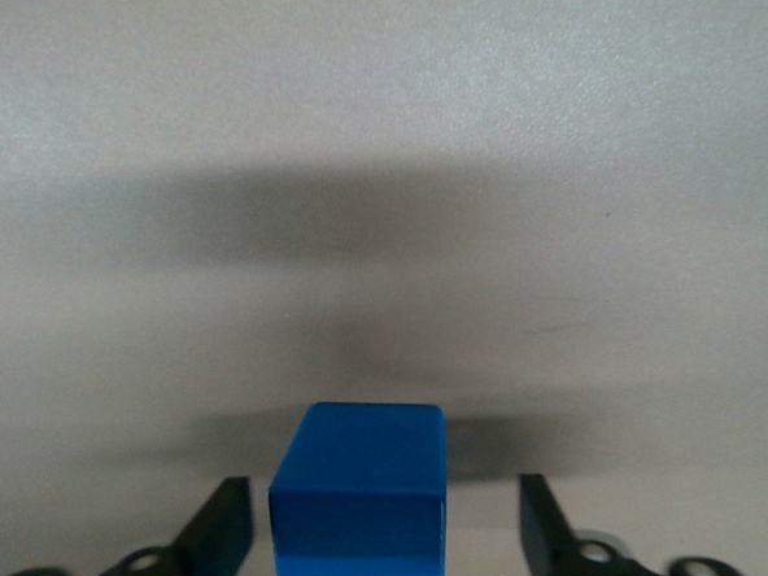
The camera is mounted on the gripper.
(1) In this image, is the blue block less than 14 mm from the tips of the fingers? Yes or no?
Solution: no
